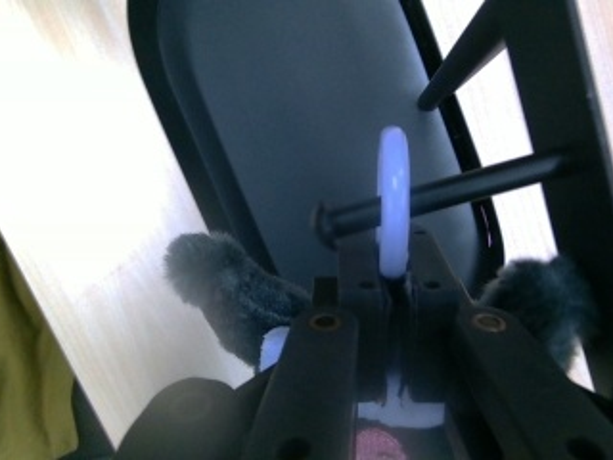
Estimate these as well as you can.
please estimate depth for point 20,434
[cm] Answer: 40.1 centimeters.
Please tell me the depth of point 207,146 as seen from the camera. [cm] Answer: 26.6 centimeters.
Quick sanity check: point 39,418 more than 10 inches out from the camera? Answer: Yes.
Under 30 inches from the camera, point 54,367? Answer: Yes.
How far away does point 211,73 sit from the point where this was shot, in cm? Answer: 25.8 centimeters.
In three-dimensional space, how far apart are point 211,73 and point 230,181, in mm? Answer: 65 millimeters.
